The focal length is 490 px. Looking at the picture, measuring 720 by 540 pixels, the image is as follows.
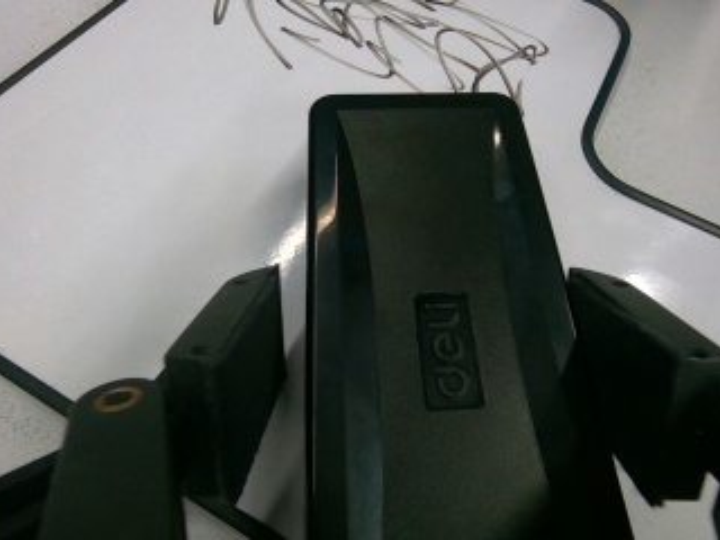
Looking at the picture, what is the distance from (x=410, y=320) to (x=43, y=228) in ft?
0.344

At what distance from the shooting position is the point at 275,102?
0.494 ft

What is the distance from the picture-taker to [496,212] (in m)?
0.087

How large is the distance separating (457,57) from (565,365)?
123 mm

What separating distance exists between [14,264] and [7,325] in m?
0.016

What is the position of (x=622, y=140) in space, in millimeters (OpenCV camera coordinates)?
(84, -41, 152)

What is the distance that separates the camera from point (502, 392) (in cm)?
7.2

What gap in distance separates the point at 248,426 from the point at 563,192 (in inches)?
4.25

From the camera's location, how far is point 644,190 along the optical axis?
143mm

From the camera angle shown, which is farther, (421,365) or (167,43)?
(167,43)

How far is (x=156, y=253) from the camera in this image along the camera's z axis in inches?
4.96

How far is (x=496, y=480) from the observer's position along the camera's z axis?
66 mm

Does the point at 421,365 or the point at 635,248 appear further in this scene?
the point at 635,248

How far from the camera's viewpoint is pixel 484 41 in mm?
167

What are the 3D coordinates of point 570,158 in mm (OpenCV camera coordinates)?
(63, -33, 143)

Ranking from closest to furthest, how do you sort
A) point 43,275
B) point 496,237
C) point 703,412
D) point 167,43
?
point 703,412, point 496,237, point 43,275, point 167,43

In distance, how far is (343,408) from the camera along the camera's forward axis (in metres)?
0.070

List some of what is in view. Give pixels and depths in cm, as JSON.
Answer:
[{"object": "black eraser", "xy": [433, 338], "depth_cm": 7.6}]
